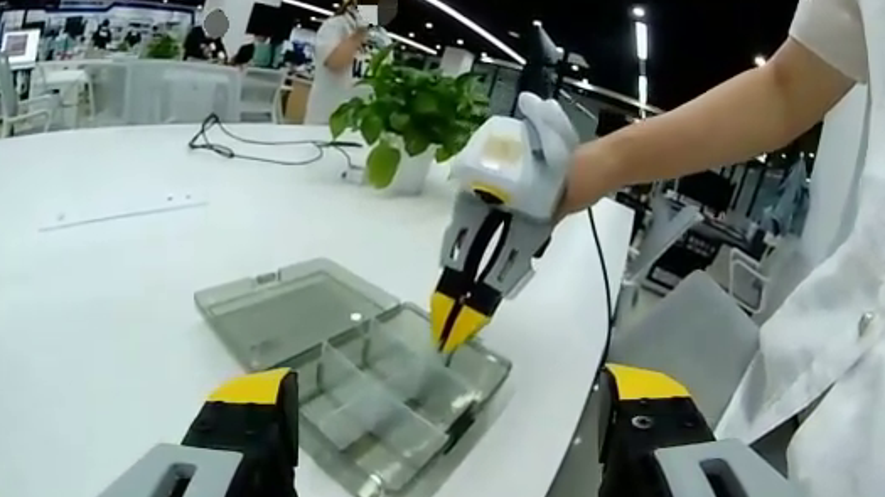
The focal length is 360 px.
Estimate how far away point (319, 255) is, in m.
0.439
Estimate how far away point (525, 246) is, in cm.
26.3
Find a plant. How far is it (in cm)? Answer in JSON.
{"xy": [423, 108], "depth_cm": 67.5}
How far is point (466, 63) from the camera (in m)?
5.308
